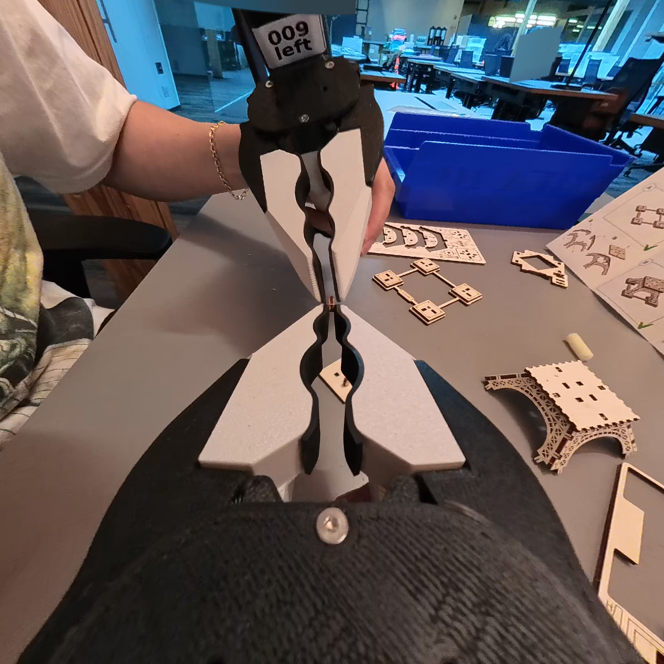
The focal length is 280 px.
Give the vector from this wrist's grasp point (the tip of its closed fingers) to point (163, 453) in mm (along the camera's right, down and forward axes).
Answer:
(-39, 43, -87)

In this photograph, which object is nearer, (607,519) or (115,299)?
(607,519)

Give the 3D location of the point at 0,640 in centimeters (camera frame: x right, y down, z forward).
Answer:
(-13.4, 12.4, 11.2)

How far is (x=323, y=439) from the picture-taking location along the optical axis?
0.180 m

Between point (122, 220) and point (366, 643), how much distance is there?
21.27 inches

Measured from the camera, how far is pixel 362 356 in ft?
0.316

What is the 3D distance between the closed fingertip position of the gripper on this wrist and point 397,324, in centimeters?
12.4

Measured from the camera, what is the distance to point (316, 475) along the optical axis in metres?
0.165

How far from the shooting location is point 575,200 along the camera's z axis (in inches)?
15.57

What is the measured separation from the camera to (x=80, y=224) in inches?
15.63

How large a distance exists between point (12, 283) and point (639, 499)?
17.72 inches

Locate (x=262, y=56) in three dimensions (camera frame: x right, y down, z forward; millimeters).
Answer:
(-43, -170, 172)

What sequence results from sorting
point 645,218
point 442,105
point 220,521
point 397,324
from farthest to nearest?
point 442,105
point 645,218
point 397,324
point 220,521

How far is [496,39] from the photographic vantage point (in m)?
4.567

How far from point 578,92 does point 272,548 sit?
11.876ft

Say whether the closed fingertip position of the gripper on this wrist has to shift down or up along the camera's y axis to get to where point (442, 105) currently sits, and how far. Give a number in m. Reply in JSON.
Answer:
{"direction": "up", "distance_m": 0.931}

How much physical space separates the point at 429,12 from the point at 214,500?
7.403 meters

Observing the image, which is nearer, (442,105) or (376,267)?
(376,267)

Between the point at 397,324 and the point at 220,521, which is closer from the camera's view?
the point at 220,521

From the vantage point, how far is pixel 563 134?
0.461m

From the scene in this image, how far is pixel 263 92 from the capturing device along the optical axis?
17.9 cm

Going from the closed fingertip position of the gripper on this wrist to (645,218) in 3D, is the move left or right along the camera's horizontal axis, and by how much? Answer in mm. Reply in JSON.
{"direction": "right", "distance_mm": 347}

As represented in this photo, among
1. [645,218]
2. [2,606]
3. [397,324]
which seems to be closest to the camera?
[2,606]

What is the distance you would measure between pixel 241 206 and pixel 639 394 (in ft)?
1.590

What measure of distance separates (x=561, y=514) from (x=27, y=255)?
41.7 centimetres

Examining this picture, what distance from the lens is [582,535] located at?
0.153 metres

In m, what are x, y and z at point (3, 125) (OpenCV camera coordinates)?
(-0.280, -0.176, 0.237)
